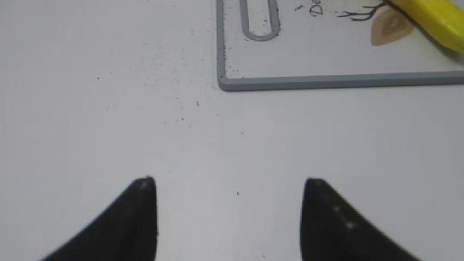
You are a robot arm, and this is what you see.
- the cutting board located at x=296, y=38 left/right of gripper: right
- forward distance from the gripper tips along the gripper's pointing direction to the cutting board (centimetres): 33.5
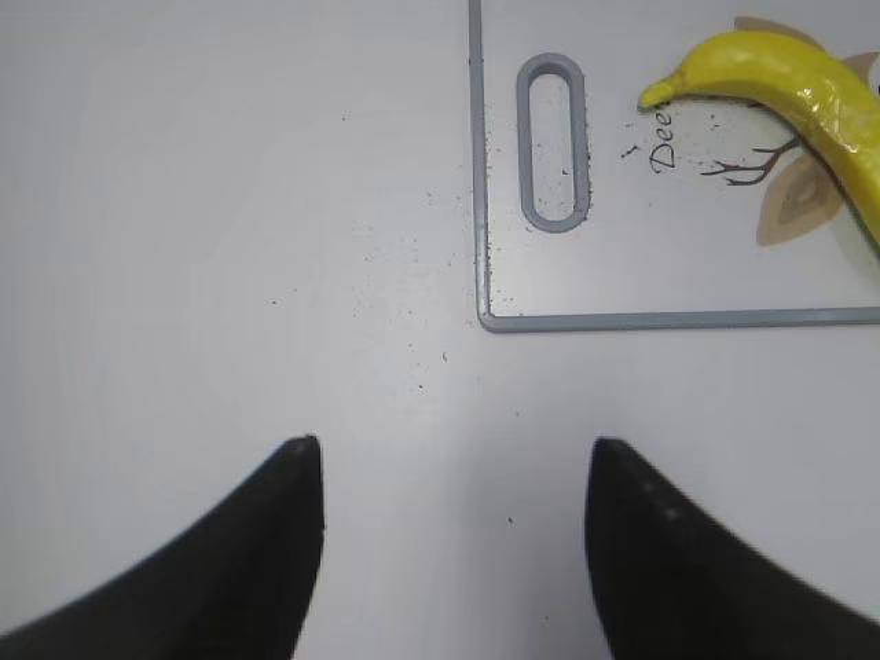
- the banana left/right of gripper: right
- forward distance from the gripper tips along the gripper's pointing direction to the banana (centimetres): 28.5
